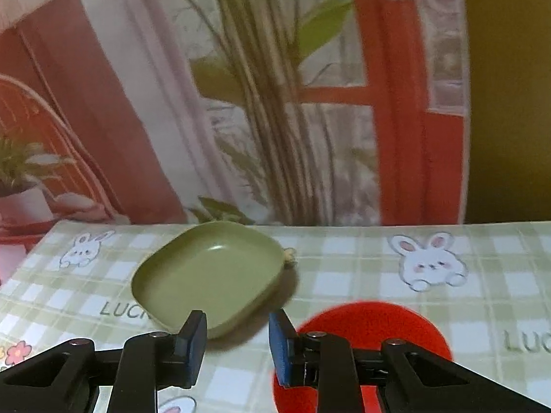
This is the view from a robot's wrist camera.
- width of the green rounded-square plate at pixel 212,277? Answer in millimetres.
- 148 millimetres
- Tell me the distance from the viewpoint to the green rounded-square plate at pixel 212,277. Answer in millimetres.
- 392 millimetres
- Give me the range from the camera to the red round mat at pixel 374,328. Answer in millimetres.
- 245 millimetres
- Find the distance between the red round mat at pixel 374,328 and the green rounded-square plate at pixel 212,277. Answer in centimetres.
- 19.6 centimetres
